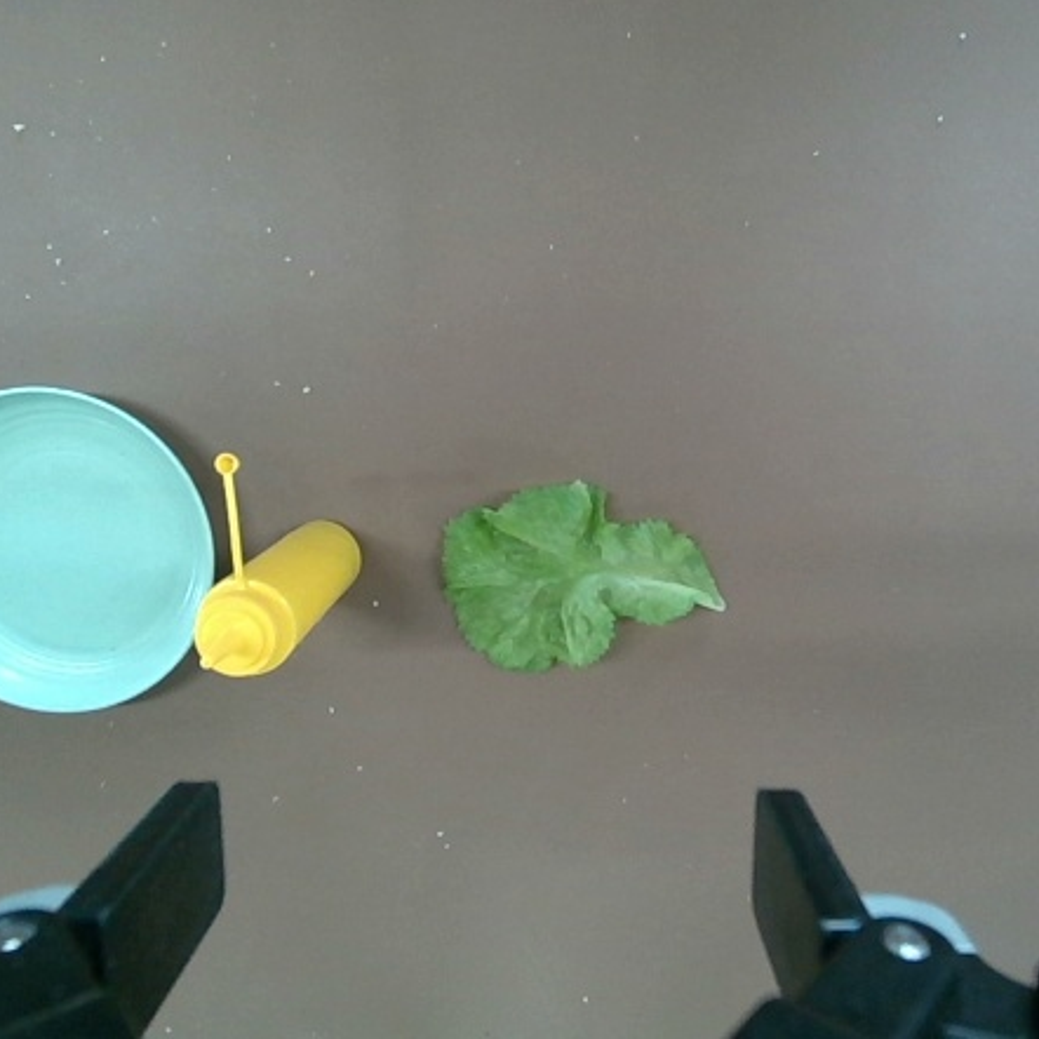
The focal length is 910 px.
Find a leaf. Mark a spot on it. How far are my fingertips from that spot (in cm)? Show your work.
Where the fingertips would meet: at (496, 810), depth ≈ 16.4 cm
Leaf: at (562, 577), depth ≈ 55.0 cm
Forward = object depth − fingertip depth = 55.0 − 16.4 = 38.6 cm
Right of the fingertips ≈ 1.5 cm
Down from the fingertips ≈ -0.1 cm
Straight-line distance = √(forward² + right² + down²) = √(38.6² + 1.5² + (-0.1)²) = 38.6 cm
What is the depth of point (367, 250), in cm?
53.1
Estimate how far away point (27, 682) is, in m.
0.557
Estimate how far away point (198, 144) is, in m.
0.524
